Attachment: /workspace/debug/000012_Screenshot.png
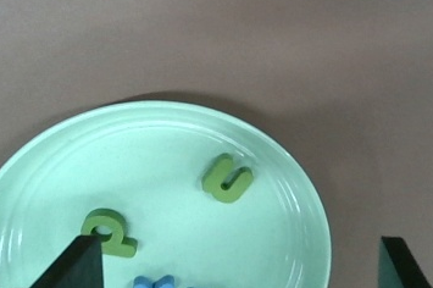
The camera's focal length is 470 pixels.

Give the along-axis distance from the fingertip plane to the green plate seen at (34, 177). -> 3.7 inches
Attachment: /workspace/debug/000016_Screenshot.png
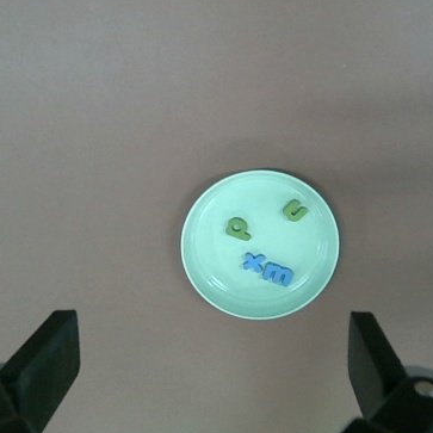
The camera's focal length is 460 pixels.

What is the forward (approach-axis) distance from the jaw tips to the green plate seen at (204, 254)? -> 17.1 inches
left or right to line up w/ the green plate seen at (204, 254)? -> left
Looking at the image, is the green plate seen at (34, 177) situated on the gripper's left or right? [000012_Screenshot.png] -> left
